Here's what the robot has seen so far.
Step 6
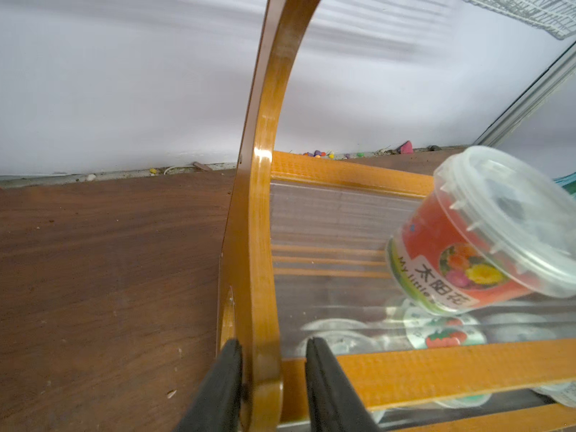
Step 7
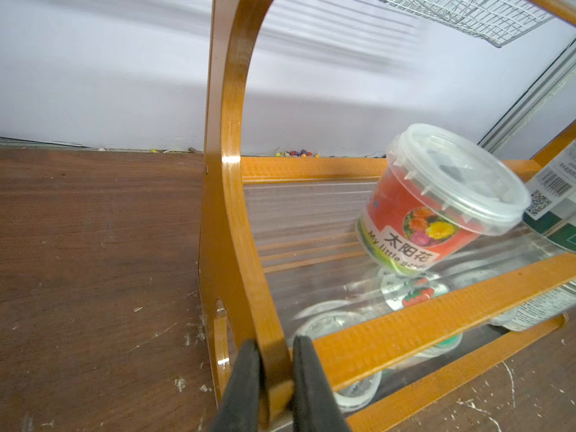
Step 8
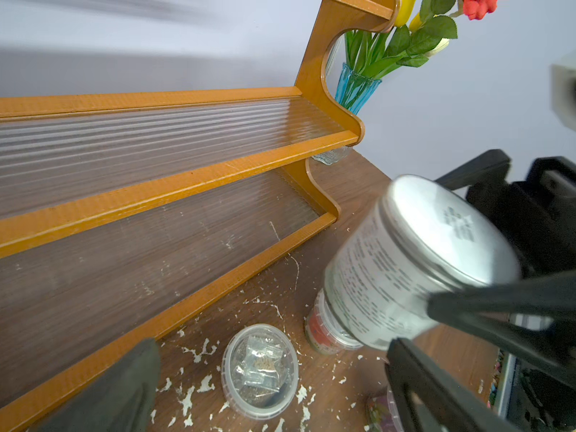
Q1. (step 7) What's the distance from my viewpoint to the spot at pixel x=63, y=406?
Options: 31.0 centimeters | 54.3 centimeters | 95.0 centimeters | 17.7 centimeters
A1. 17.7 centimeters

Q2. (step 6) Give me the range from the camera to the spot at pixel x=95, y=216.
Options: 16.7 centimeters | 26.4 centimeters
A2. 26.4 centimeters

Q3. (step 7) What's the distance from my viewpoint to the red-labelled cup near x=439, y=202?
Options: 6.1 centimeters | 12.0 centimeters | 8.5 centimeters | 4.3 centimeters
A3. 12.0 centimeters

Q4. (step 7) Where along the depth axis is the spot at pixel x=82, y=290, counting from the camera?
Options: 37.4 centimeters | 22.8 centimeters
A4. 22.8 centimeters

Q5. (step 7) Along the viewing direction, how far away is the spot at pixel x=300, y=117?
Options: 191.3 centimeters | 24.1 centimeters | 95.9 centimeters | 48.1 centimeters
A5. 48.1 centimeters

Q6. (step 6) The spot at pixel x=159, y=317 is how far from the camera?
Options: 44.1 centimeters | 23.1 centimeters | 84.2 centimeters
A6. 23.1 centimeters

